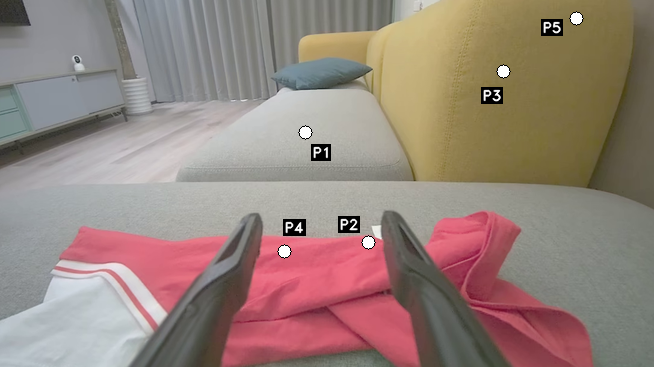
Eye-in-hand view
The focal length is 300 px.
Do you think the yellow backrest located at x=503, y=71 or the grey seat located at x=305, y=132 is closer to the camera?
yellow backrest
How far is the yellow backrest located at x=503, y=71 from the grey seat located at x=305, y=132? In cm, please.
43.9
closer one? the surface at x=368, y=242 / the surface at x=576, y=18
surface at x=368, y=242
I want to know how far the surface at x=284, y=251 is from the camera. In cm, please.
26.0
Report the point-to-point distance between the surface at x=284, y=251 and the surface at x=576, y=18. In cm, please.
55.6
